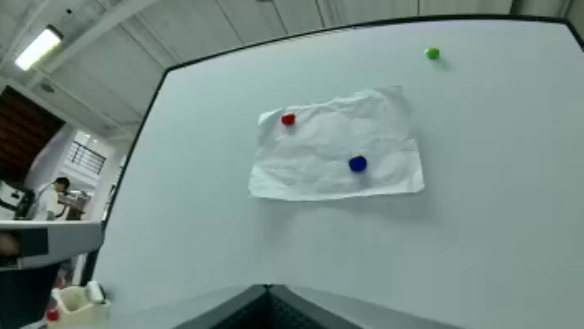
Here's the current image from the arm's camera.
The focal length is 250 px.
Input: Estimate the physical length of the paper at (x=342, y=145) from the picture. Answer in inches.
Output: Probably 12.0 inches.
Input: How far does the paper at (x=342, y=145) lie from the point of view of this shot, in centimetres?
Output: About 44.6 centimetres.
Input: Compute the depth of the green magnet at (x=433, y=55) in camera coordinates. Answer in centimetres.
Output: The camera is 45.3 centimetres from the green magnet at (x=433, y=55).
